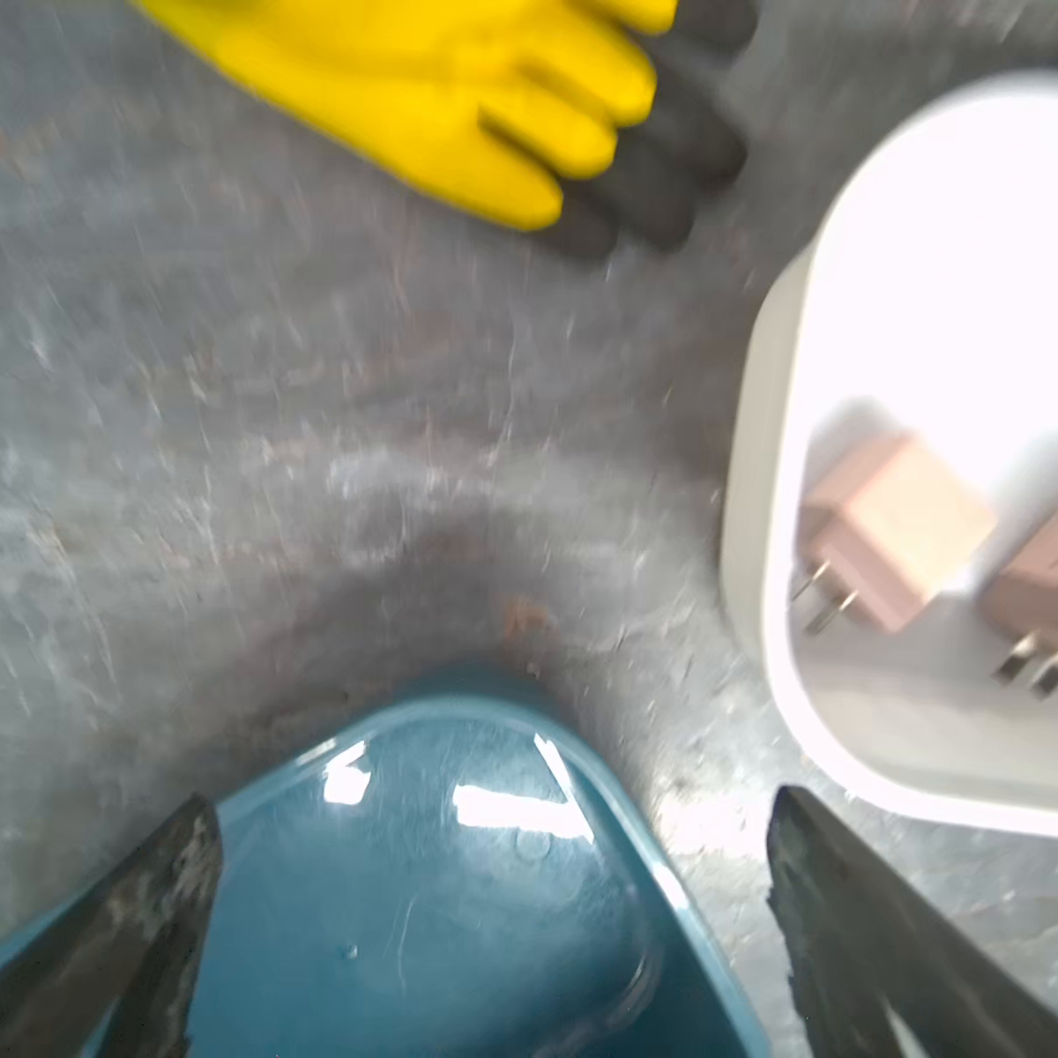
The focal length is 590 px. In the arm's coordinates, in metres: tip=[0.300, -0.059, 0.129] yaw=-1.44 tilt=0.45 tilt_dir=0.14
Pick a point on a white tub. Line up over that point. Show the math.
White tub: pixel (1050, 292)
Going straight down, the gripper lands at: (484, 661)
Offset right in the image ≈ 0.190 m
Offset up in the image ≈ 0.118 m
Image right, in the arm's axes = (cos(yaw), sin(yaw)) = (cos(-1.44), sin(-1.44)) = (0.130, -0.991)
Image up, in the arm's axes = (-sin(yaw), cos(yaw)) = (0.991, 0.130)
Move = offset right × image right + offset up × image up = 0.190 × (0.130, -0.991) + 0.118 × (0.991, 0.130) = (0.142, -0.173) m
New position = tip + move = (0.300, -0.059) + (0.142, -0.173) = (0.442, -0.232) m
Length of the move = √(0.142² + (-0.173)²) = 0.224 m
Already lined up (within 0.02 m)? 0.224 ≥ 0.02, so no
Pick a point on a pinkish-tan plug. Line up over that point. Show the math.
Pinkish-tan plug: pixel (897, 523)
Going straight down, the gripper lands at: (484, 661)
Offset right in the image ≈ 0.125 m
Offset up in the image ≈ 0.047 m
Image right, in the arm's axes = (cos(yaw), sin(yaw)) = (cos(-1.44), sin(-1.44)) = (0.130, -0.991)
Image up, in the arm's axes = (-sin(yaw), cos(yaw)) = (0.991, 0.130)
Move = offset right × image right + offset up × image up = 0.125 × (0.130, -0.991) + 0.047 × (0.991, 0.130) = (0.063, -0.118) m
New position = tip + move = (0.300, -0.059) + (0.063, -0.118) = (0.363, -0.177) m
Length of the move = √(0.063² + (-0.118)²) = 0.134 m
Already lined up (within 0.02 m)? 0.134 ≥ 0.02, so no
